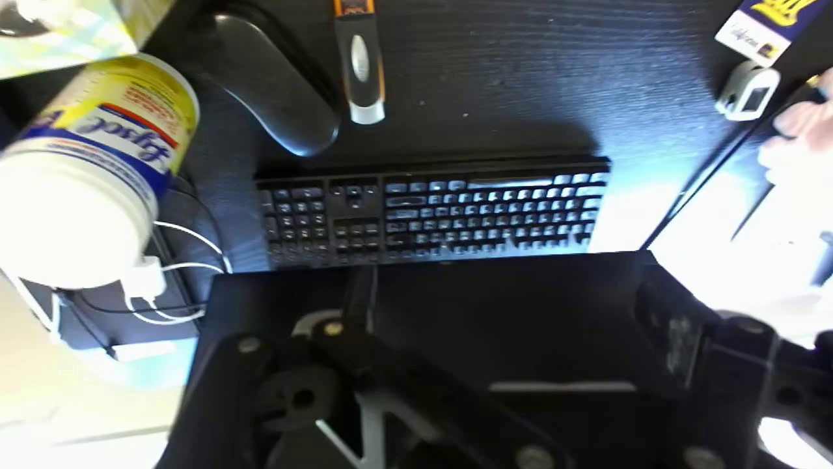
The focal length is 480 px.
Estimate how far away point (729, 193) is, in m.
0.694
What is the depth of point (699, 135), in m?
0.614
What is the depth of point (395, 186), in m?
0.558
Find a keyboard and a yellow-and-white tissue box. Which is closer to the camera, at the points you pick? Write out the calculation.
Keyboard: pixel (496, 209), depth ≈ 60.2 cm
Yellow-and-white tissue box: pixel (59, 33), depth ≈ 31.4 cm
Comparison: 31.4 < 60.2
Answer: yellow-and-white tissue box
